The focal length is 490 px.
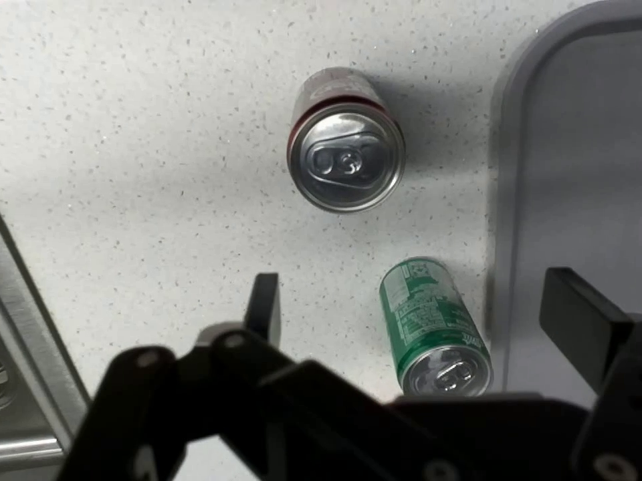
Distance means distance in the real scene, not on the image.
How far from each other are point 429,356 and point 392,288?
0.074 metres

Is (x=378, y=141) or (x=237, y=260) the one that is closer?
(x=378, y=141)

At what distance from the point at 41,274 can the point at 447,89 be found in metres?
0.323

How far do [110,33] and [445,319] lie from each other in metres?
0.268

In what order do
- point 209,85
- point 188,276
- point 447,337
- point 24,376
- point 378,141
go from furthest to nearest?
point 24,376 → point 188,276 → point 209,85 → point 447,337 → point 378,141

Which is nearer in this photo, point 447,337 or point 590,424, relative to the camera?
point 590,424

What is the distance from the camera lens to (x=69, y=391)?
1.375 ft

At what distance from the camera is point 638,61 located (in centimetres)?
30.5

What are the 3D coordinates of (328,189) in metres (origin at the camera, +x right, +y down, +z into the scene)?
(0.003, -0.024, 0.233)

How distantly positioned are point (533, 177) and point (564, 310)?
216mm

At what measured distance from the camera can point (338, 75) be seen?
273 mm

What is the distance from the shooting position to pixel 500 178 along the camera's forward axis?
32.6 centimetres

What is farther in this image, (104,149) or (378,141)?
(104,149)

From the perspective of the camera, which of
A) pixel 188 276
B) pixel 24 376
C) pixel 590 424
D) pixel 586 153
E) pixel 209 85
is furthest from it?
pixel 24 376

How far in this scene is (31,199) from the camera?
13.48 inches

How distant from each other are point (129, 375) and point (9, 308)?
34.8cm

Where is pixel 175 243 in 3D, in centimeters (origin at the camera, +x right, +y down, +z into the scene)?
(-10.7, 0.2, 36.0)

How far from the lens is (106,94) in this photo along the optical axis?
31.1cm

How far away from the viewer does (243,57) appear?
0.302 meters

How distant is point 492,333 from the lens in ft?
1.268

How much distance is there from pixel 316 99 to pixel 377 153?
0.040 metres

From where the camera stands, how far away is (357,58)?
304mm

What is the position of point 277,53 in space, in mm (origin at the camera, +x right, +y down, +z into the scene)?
(-27, -116, 302)
